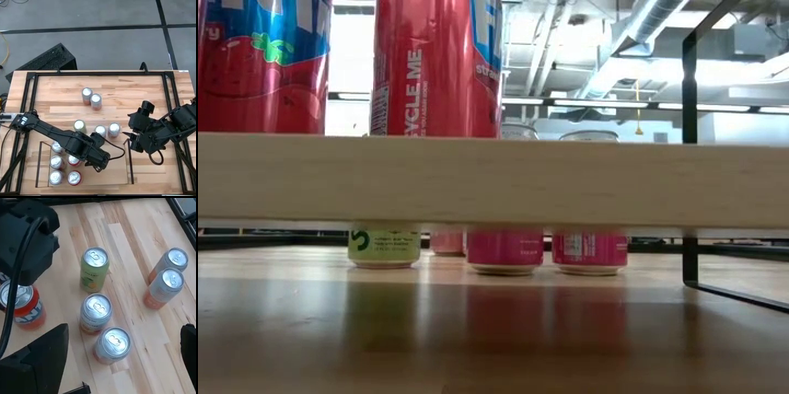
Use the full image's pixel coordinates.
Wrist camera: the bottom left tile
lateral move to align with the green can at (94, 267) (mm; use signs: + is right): -45
